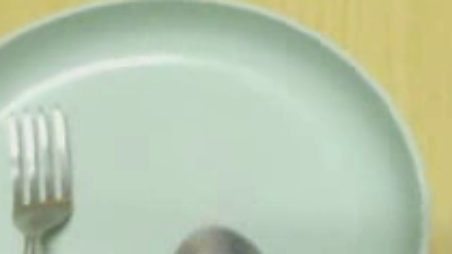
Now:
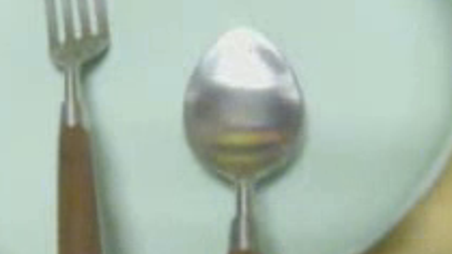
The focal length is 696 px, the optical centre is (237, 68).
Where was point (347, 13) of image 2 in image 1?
[306, 177]
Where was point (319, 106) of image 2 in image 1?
out of view
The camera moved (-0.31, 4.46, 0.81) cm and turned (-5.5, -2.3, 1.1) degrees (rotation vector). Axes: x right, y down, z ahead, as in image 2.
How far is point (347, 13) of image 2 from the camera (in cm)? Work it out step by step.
Match in image 1: (306, 177)
Lens distortion: too large to triangulate
Estimated depth: about 25.3 cm
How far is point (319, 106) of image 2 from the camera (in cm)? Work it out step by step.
Match in image 1: out of view, so can't triangulate
Estimated depth: about 23.3 cm
